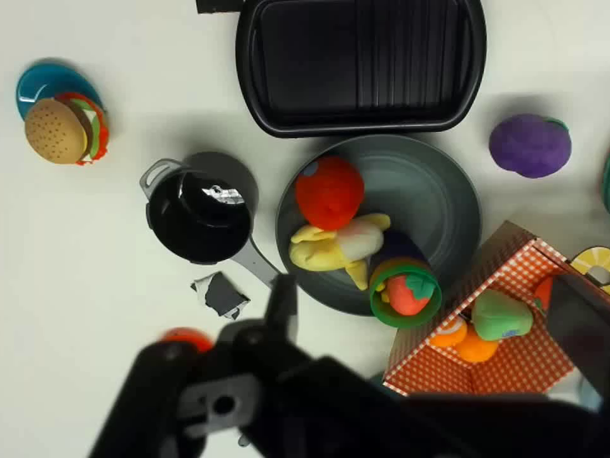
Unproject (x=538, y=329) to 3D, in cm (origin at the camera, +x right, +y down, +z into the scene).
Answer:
(31.4, 13.5, 60.9)

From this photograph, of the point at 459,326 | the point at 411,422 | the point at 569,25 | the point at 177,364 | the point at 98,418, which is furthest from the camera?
the point at 98,418

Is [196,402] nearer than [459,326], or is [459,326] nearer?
[196,402]

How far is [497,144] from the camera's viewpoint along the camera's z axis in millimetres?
501

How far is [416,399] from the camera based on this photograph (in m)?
0.095

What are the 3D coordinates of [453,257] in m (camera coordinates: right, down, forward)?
(0.189, 0.036, 0.584)

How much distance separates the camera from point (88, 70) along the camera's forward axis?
53.0 cm

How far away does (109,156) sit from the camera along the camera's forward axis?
57.7cm

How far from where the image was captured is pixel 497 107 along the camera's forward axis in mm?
516

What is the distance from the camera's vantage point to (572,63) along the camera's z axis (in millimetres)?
488

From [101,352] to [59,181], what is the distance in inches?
11.09

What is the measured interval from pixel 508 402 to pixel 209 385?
0.219 feet

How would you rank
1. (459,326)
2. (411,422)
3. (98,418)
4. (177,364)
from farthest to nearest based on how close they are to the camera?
(98,418)
(459,326)
(177,364)
(411,422)

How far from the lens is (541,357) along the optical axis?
593mm

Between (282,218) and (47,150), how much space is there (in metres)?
0.259

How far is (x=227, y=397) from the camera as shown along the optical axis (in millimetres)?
115

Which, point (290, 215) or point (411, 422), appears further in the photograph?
point (290, 215)

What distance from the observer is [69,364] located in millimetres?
748

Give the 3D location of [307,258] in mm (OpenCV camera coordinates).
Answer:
(4, 35, 549)

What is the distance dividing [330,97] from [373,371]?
1.388ft

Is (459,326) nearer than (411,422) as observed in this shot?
No

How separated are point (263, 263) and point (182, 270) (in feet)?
0.510

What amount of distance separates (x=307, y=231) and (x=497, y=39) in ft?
0.953
